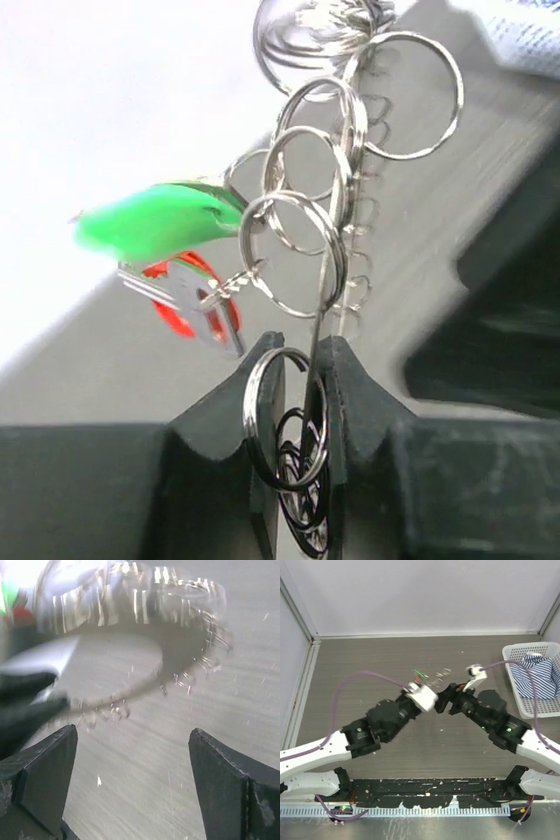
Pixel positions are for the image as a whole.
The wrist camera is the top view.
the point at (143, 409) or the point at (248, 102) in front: The point at (143, 409).
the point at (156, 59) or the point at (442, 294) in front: The point at (442, 294).
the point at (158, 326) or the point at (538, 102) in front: The point at (538, 102).
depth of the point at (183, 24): 60.3 cm.
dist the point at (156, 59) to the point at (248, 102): 13.9 cm.
